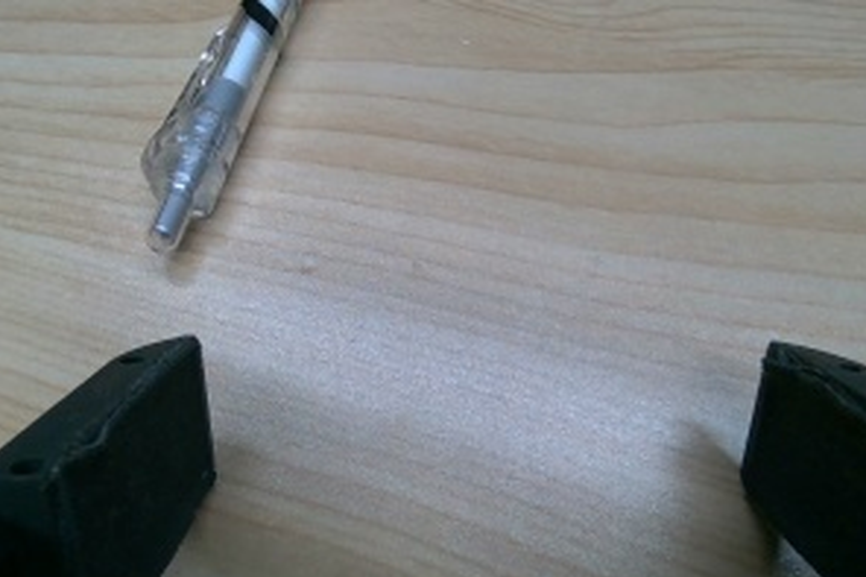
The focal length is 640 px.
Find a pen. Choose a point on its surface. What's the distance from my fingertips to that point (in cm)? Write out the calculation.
Where the fingertips would meet: at (473, 388), depth ≈ 11.2 cm
Pen: at (194, 144), depth ≈ 11.9 cm
Ahead = object depth - fingertip depth = 11.9 - 11.2 = 0.7 cm
Right of the fingertips ≈ -5.2 cm
Down from the fingertips ≈ -4.5 cm
Straight-line distance = √(ahead² + right² + down²) = √(0.7² + (-5.2)² + (-4.5)²) = 6.9 cm
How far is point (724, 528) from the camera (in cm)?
9.7
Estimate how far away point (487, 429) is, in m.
0.104
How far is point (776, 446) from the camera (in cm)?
8.2
